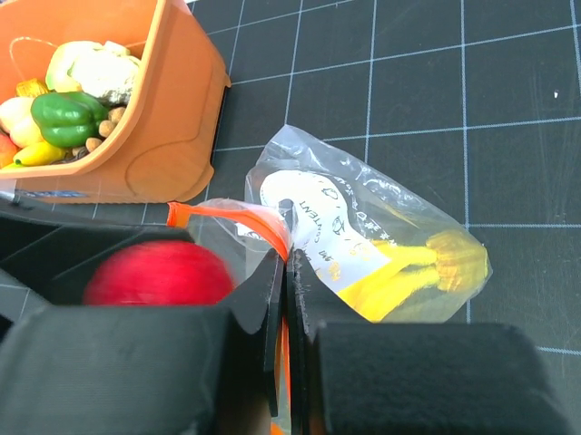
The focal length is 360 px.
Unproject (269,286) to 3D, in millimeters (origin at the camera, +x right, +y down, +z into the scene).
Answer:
(-6, 20, 100)

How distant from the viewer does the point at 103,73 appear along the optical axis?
0.468 m

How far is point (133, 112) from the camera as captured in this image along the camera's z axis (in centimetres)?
32.7

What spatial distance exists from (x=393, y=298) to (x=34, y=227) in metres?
0.258

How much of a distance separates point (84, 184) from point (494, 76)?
1.550ft

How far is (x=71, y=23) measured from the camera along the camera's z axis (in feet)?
1.709

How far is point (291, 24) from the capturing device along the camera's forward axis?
0.512 metres

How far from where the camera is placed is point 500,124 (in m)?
0.363

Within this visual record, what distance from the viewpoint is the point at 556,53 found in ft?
1.188

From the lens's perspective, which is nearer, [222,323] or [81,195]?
[222,323]

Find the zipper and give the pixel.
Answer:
[238,214]

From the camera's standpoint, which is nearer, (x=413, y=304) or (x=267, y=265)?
(x=267, y=265)

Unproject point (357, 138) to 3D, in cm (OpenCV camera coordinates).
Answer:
(7.7, -9.3, 42.0)

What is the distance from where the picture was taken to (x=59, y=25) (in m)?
0.527

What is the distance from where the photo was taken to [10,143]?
49.7 cm

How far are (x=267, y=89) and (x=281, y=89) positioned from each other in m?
0.023
